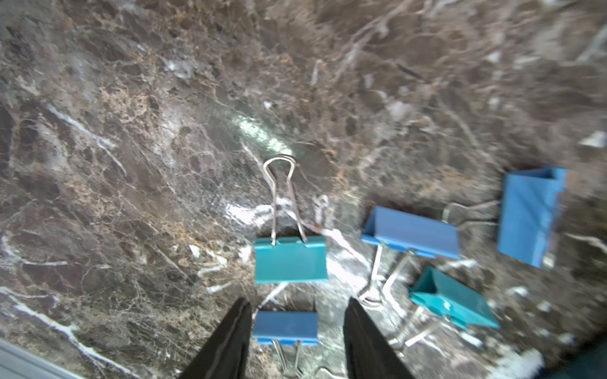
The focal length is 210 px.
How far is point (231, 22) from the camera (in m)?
0.116
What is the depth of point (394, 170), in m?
0.134
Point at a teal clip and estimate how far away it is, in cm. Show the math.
Pixel: (291, 258)
Opposite edges: (286, 155), (291, 282)
Size in the image = √((291 - 286)² + (282 - 155)²) = 127 px
True size ≈ 7.9 cm
Distance from the camera = focal length · true size / size in the image = 210 · 7.9 / 127 = 13.1 cm
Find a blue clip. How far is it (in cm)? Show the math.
Pixel: (532, 187)
Opposite edges: (521, 261), (536, 169)
Size in the image = √((536 - 521)² + (261 - 169)²) = 93 px
True size ≈ 5.2 cm
Distance from the camera = focal length · true size / size in the image = 210 · 5.2 / 93 = 11.7 cm
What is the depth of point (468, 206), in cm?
13.6
